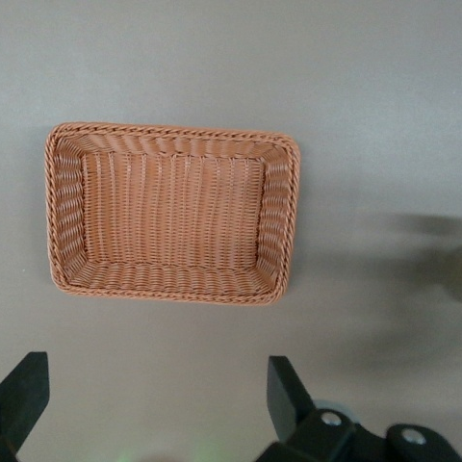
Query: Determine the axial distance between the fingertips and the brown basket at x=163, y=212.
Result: 42.1 centimeters.
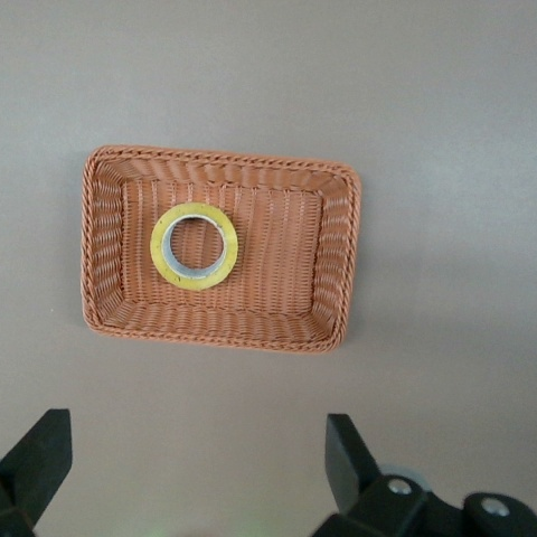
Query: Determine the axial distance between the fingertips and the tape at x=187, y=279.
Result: 40.6 centimeters.
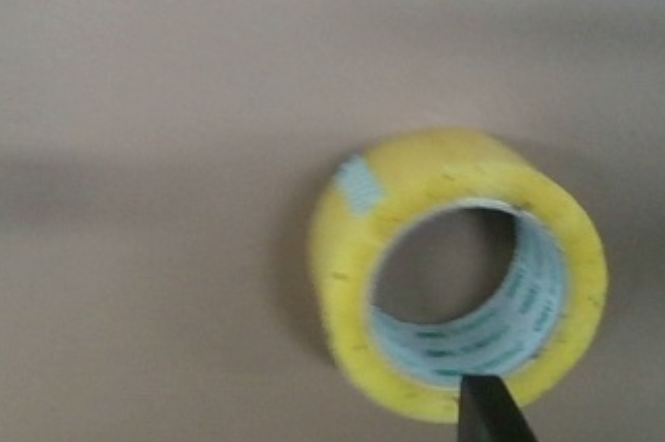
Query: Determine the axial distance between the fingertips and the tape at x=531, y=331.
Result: 15.6 centimeters.
